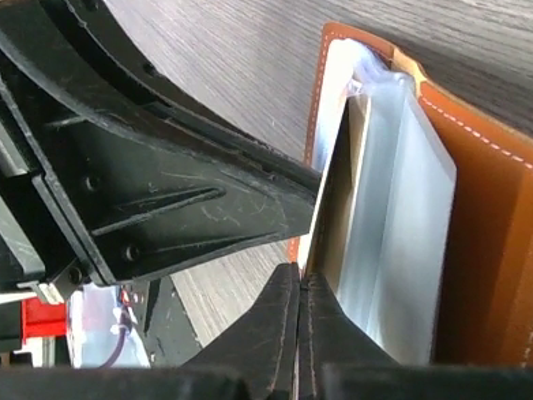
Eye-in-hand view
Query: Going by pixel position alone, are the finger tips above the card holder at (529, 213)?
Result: no
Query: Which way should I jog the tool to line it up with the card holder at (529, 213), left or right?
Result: right
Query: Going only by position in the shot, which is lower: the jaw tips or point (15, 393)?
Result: point (15, 393)
